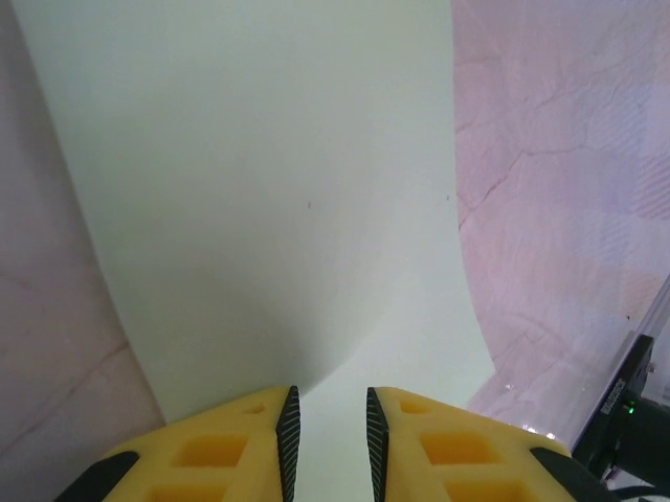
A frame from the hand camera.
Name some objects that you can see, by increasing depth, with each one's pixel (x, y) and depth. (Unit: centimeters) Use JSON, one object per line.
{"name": "white paper sheet", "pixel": [265, 189], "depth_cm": 7.7}
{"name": "black electronic device", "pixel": [627, 431], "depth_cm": 33.4}

